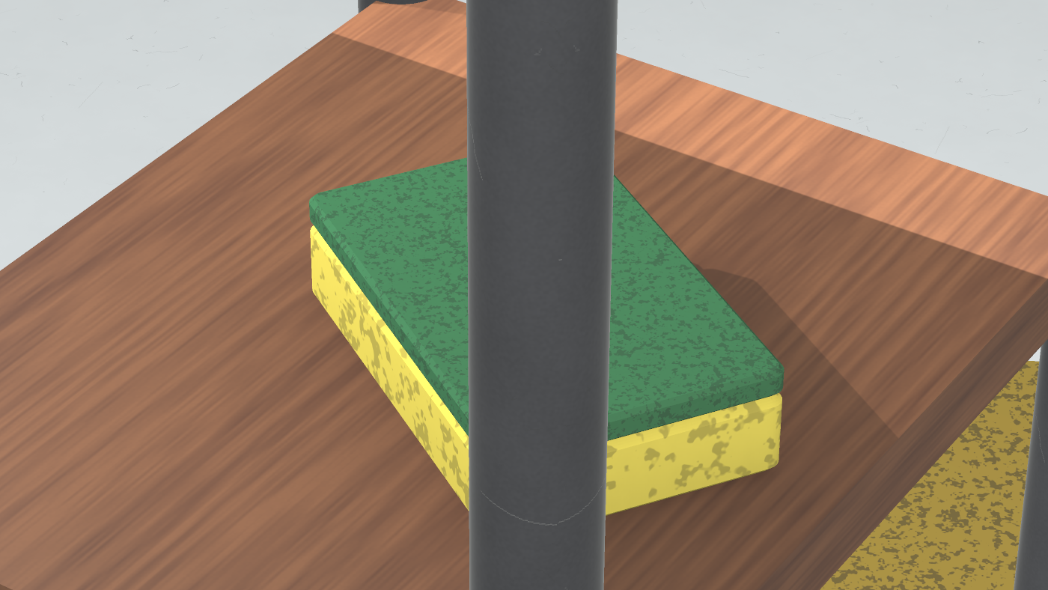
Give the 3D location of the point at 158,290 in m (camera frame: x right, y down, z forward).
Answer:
(-0.076, -0.001, 0.702)

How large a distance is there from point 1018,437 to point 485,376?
0.666m

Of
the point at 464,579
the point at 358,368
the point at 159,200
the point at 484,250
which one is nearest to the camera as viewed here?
the point at 484,250

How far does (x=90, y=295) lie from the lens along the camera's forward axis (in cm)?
70.1

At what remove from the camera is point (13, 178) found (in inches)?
105.90

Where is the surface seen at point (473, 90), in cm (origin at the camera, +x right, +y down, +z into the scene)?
(-0.7, -2.9, 48.4)

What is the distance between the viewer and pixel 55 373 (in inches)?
26.70

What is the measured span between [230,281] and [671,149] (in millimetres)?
107

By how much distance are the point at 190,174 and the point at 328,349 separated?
7.3 cm

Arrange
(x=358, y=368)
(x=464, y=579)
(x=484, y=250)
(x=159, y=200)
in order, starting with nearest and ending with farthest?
(x=484, y=250) < (x=464, y=579) < (x=358, y=368) < (x=159, y=200)

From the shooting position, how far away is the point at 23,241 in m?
2.616

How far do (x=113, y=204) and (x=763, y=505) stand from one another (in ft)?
0.555

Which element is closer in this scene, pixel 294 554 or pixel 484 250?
pixel 484 250

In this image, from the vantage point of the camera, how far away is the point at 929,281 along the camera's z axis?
706 mm

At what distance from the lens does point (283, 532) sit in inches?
25.06

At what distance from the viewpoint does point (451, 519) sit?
64.0 centimetres

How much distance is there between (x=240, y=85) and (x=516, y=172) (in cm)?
234.1

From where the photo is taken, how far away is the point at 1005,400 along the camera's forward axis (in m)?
1.168

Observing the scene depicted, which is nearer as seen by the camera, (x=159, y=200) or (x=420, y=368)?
(x=420, y=368)

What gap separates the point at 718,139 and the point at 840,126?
2.023 meters

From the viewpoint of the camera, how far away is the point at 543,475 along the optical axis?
515 mm

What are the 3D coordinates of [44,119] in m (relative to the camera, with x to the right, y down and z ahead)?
(-0.391, -0.143, 2.764)

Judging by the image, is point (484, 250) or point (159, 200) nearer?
point (484, 250)
